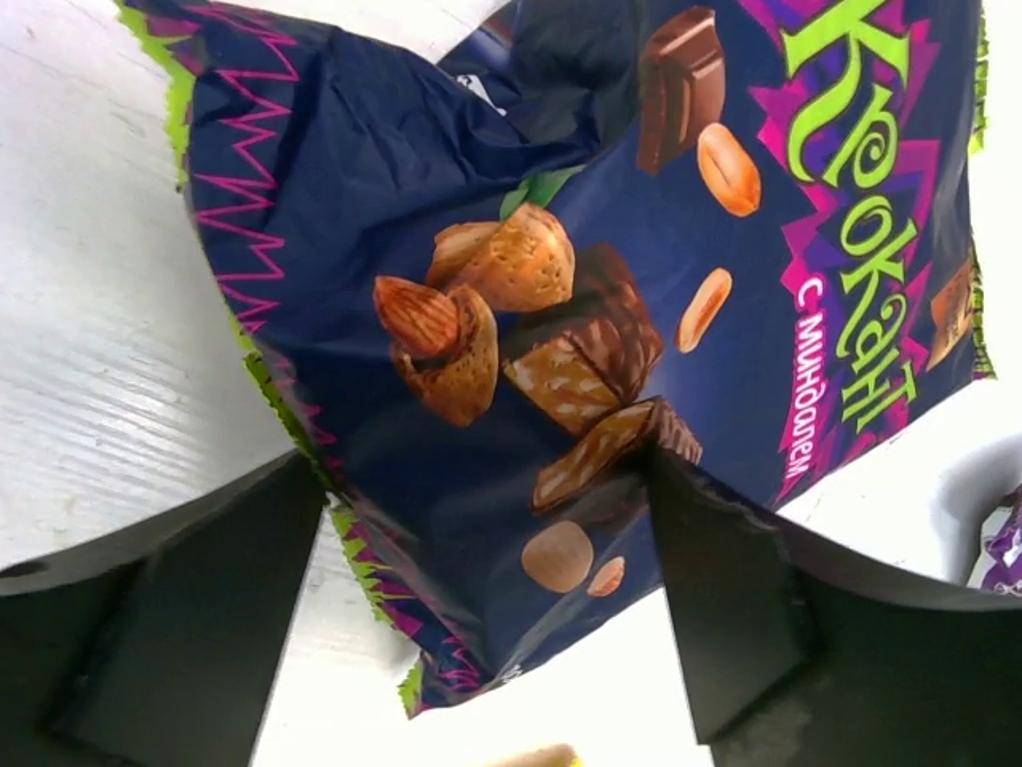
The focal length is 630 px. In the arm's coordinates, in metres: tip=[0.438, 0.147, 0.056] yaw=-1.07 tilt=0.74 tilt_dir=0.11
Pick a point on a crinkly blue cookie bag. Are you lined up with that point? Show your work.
Crinkly blue cookie bag: at (594, 238)
Where the gripper would land if it went straight down: (485, 462)
Gap right in the picture ≈ 0.007 m
Gap up in the picture ≈ 0.051 m
Picture right, in the arm's axes = (cos(yaw), sin(yaw)) = (cos(-1.07), sin(-1.07)) = (0.480, -0.877)
Picture up, in the arm's axes = (-sin(yaw), cos(yaw)) = (0.877, 0.480)
Move = gap right × picture right + gap up × picture up = 0.007 × (0.480, -0.877) + 0.051 × (0.877, 0.480) = (0.048, 0.018) m
Goal = tip + move = (0.438, 0.147) + (0.048, 0.018) = (0.486, 0.165) m
Distance to move = √(0.048² + 0.018²) = 0.051 m
Lined up (within 0.02 m)? 0.051 ≥ 0.02, so no
